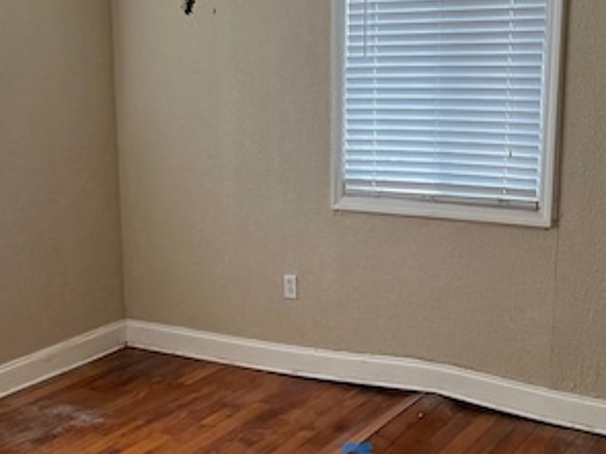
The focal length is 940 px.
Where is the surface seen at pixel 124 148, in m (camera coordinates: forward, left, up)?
(4.72, 0.90, 0.39)

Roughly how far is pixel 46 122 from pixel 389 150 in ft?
5.17

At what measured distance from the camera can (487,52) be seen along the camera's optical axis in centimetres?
379

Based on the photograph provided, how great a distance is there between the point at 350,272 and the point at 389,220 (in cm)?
31

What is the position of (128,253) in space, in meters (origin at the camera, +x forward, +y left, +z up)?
(4.83, 0.90, -0.14)

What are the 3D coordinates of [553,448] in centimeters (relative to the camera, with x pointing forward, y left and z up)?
(362, -95, -84)

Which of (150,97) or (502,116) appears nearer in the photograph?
(502,116)

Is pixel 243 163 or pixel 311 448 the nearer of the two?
pixel 311 448

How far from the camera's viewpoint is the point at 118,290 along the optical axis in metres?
4.84

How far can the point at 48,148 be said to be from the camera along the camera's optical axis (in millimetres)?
4330

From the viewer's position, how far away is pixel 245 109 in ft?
14.3

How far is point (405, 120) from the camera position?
4.01 m

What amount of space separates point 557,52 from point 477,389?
1.42m

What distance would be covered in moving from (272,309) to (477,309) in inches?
39.8

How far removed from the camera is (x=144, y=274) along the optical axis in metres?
4.80

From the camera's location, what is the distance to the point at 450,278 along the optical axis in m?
4.00

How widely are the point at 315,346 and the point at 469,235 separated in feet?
3.10

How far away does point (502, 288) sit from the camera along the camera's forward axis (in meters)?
3.89

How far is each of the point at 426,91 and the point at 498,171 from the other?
0.45 metres

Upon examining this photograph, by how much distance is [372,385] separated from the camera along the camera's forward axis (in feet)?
14.0
